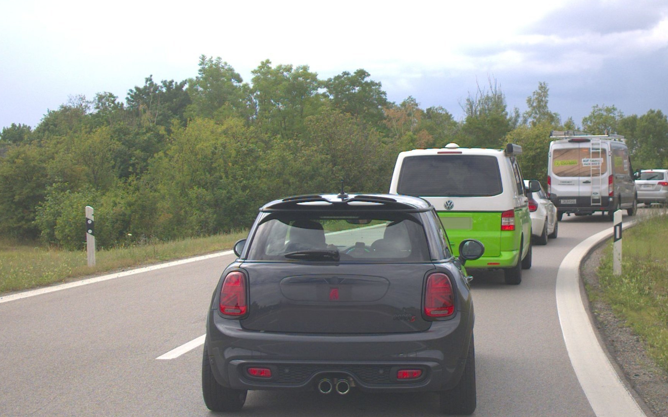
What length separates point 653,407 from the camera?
8.80m

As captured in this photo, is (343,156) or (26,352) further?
(343,156)

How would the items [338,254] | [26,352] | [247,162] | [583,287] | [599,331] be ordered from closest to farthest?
[338,254], [26,352], [599,331], [583,287], [247,162]

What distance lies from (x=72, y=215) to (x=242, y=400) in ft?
120

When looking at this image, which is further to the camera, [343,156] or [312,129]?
[312,129]

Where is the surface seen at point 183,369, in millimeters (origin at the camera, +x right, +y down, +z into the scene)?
(-1210, 1283, 10544)

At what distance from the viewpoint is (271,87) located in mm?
61807

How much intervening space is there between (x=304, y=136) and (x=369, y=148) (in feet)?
25.9

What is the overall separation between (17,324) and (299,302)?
6873 millimetres

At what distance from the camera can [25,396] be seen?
920 centimetres

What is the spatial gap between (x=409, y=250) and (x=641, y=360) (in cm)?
446

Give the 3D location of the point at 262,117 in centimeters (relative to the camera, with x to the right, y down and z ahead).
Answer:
(-336, -426, 6183)

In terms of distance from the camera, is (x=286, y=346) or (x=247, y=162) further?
(x=247, y=162)

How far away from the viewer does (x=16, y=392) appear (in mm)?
9363

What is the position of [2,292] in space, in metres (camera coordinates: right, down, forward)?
(-4.39, 1.10, 17.43)

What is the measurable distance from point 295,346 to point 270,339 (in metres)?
0.17

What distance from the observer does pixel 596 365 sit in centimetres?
1079

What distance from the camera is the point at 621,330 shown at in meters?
13.6

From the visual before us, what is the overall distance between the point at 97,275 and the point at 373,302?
43.5 ft

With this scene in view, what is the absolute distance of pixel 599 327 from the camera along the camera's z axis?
532 inches

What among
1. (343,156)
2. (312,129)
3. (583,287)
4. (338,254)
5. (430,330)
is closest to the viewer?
(430,330)

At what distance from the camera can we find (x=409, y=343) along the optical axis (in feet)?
25.8

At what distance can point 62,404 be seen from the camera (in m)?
8.84
